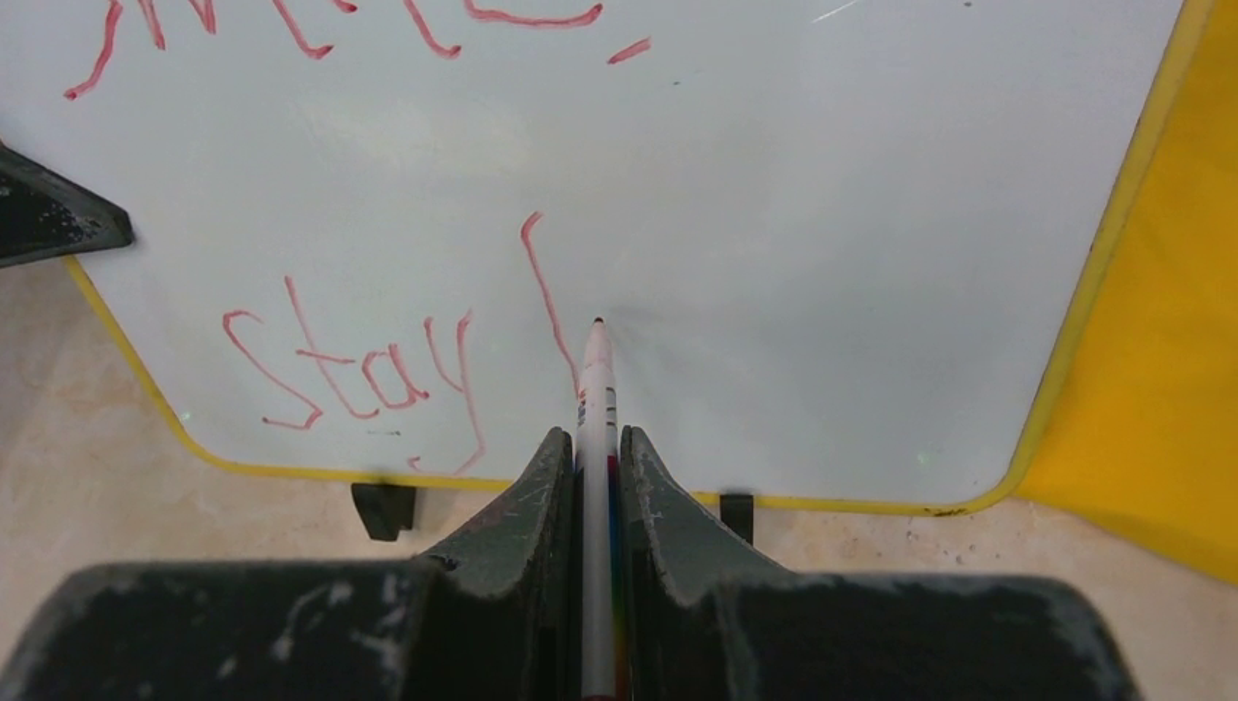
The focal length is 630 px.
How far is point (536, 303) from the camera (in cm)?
22.0
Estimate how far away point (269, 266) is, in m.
0.23
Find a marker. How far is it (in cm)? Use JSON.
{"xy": [594, 412], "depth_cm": 15.4}
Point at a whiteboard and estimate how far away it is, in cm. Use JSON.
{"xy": [802, 178], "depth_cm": 18.4}
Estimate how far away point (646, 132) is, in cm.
18.2
